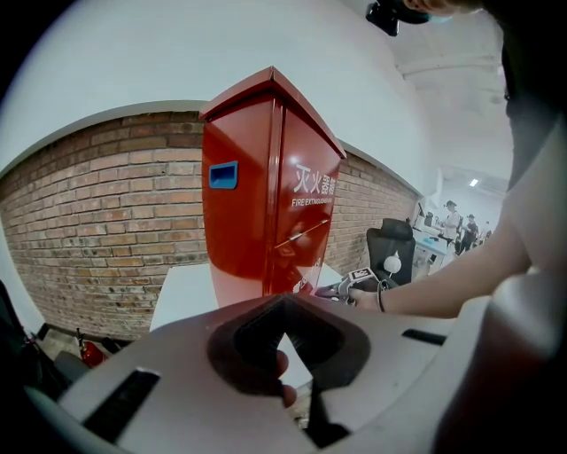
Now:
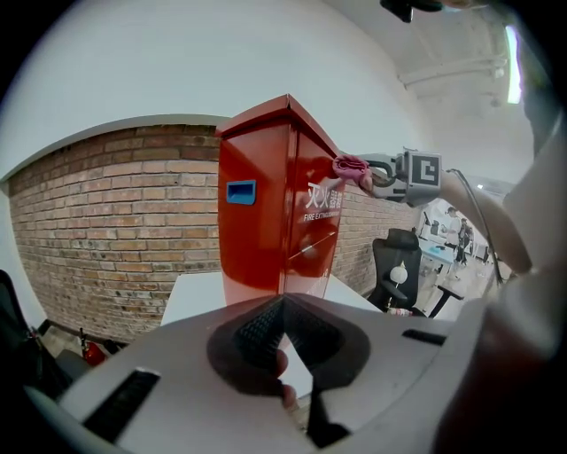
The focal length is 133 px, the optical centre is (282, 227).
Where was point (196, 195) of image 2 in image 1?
[184, 184]
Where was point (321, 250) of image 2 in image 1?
[313, 239]
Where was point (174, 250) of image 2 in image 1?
[163, 242]
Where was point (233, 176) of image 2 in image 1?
[215, 159]
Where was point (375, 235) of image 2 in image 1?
[369, 224]
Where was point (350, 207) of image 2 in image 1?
[344, 196]
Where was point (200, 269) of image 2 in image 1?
[191, 260]
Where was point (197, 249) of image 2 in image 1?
[187, 240]
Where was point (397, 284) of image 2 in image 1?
[390, 273]
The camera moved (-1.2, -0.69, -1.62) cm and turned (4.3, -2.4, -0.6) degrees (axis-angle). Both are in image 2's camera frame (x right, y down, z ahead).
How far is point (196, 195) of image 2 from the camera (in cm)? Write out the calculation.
Same point in image 1: (184, 184)
Lens distortion: too large to triangulate
Estimated depth ≈ 52.6 cm
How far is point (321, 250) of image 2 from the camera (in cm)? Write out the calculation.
Same point in image 1: (313, 239)
Lens distortion: small
Without the rotation = (313, 239) rotated by (-4.3, 2.4, 0.6) degrees = (319, 250)
Parallax in x = 319 − 321 = -2 px, too small to triangulate
Estimated depth ≈ 31.7 cm
